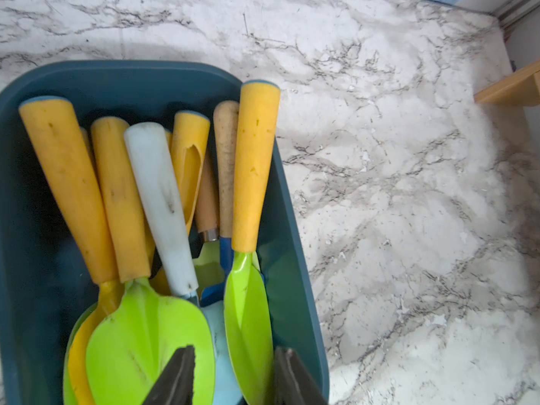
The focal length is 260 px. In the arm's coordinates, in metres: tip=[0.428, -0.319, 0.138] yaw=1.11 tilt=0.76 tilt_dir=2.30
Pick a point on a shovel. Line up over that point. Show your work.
Shovel: at (247, 303)
Spot straight below the gripper: (198, 328)
Offset right in the picture ≈ 0.035 m
Offset up in the picture ≈ 0.012 m
Picture right, in the arm's axes = (cos(yaw), sin(yaw)) = (cos(1.11), sin(1.11)) = (0.445, 0.896)
Picture up, in the arm's axes = (-sin(yaw), cos(yaw)) = (-0.896, 0.445)
Move = offset right · picture right + offset up · picture up = 0.035 · (0.445, 0.896) + 0.012 · (-0.896, 0.445) = (0.005, 0.037) m
Target = tip + move = (0.428, -0.319) + (0.005, 0.037) = (0.433, -0.282) m
Distance to move = √(0.005² + 0.037²) = 0.037 m
Lined up before the move (within 0.02 m)? 0.037 ≥ 0.02, so no
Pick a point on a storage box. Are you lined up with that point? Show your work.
Storage box: at (45, 289)
Spot straight below the gripper: (198, 328)
Offset right in the picture ≈ -0.088 m
Offset up in the picture ≈ 0.022 m
Picture right, in the arm's axes = (cos(yaw), sin(yaw)) = (cos(1.11), sin(1.11)) = (0.445, 0.896)
Picture up, in the arm's axes = (-sin(yaw), cos(yaw)) = (-0.896, 0.445)
Move = offset right · picture right + offset up · picture up = -0.088 · (0.445, 0.896) + 0.022 · (-0.896, 0.445) = (-0.059, -0.069) m
Target = tip + move = (0.428, -0.319) + (-0.059, -0.069) = (0.369, -0.388) m
Distance to move = √((-0.059)² + (-0.069)²) = 0.091 m
Lined up (within 0.02 m)? 0.091 ≥ 0.02, so no
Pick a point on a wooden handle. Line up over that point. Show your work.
Wooden handle: at (259, 92)
Spot straight below the gripper: (198, 328)
Offset right in the picture ≈ 0.025 m
Offset up in the picture ≈ 0.129 m
Picture right, in the arm's axes = (cos(yaw), sin(yaw)) = (cos(1.11), sin(1.11)) = (0.445, 0.896)
Picture up, in the arm's axes = (-sin(yaw), cos(yaw)) = (-0.896, 0.445)
Move = offset right · picture right + offset up · picture up = 0.025 · (0.445, 0.896) + 0.129 · (-0.896, 0.445) = (-0.104, 0.080) m
Target = tip + move = (0.428, -0.319) + (-0.104, 0.080) = (0.324, -0.239) m
Distance to move = √((-0.104)² + 0.080²) = 0.131 m
Lined up before the move (within 0.02 m)? 0.131 ≥ 0.02, so no
